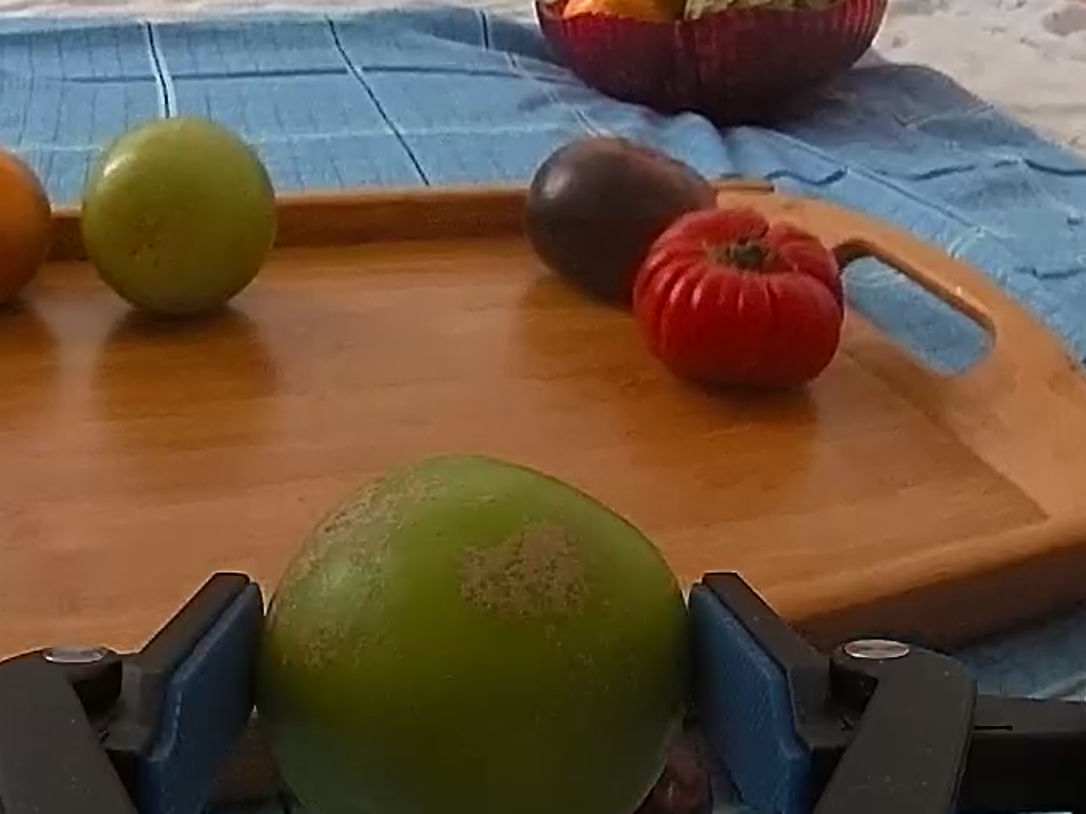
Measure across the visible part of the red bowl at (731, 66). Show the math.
Physical size ≈ 18.7 cm
Edge pixels: (559, 58), (872, 43)
Size in pixels = √((872 - 559)² + (58 - 43)²) = 313 px
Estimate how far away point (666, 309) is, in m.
0.33
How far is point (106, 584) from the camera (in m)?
0.24
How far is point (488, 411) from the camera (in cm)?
32.0
